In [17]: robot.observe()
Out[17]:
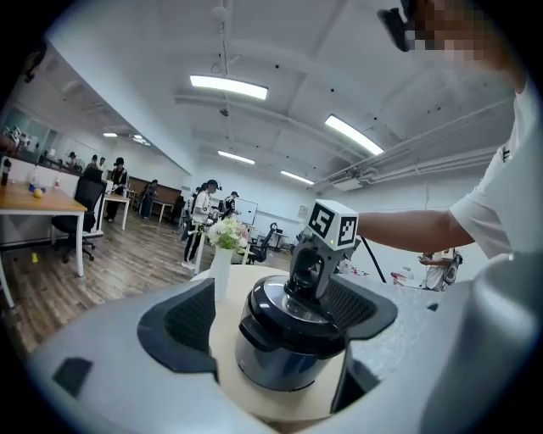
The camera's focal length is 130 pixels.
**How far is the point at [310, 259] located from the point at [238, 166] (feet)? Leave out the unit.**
18.3

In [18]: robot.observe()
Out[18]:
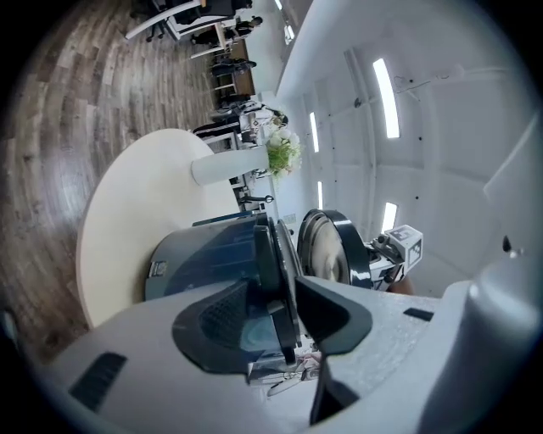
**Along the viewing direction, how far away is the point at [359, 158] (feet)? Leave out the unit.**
9.4

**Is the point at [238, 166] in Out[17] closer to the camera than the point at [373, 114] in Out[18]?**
Nope

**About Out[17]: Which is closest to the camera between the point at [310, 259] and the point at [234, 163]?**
point at [310, 259]

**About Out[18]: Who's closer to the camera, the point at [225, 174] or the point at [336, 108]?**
point at [225, 174]

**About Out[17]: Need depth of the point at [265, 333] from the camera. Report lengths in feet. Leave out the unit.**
0.6

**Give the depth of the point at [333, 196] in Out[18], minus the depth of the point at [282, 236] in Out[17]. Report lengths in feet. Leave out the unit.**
-3.4

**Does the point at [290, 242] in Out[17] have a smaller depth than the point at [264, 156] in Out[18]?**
Nope

